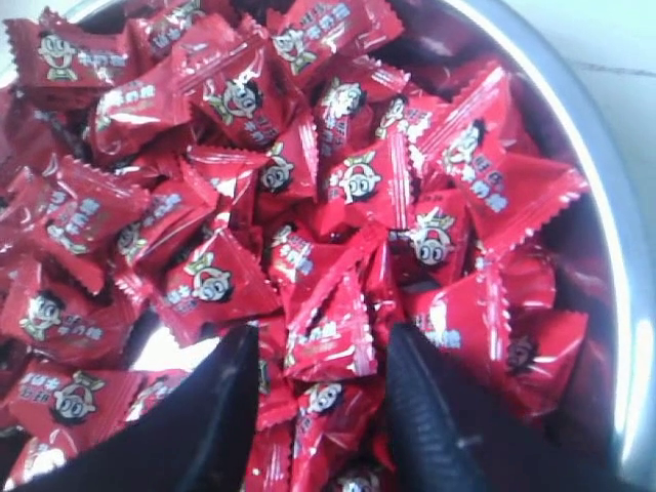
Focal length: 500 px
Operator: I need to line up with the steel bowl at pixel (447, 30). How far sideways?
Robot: Right by 3.6 centimetres.
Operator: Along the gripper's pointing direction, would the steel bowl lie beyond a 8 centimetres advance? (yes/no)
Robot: No.
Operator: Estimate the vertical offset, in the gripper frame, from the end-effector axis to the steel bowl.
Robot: Up by 7.3 centimetres.
